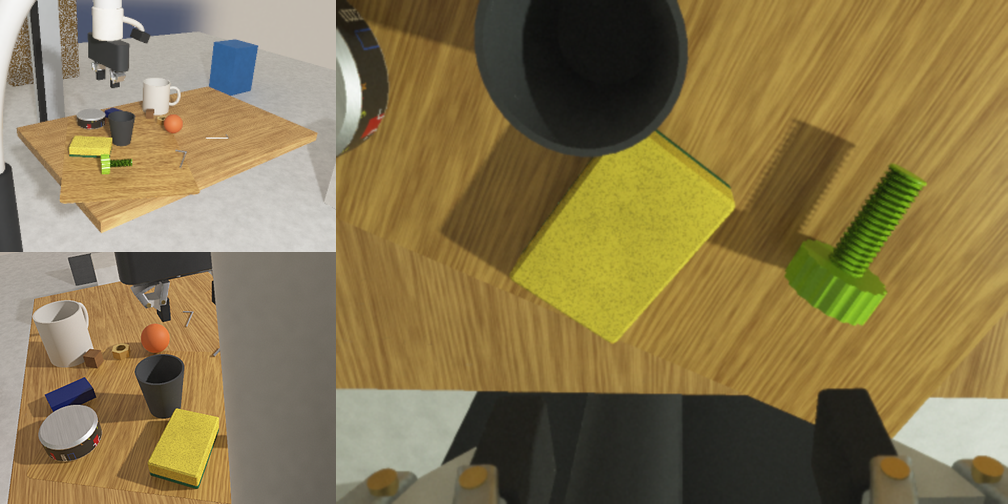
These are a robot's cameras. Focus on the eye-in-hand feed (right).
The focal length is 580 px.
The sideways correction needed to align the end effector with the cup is 0.044 m left.
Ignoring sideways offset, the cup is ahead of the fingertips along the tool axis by 0.190 m.
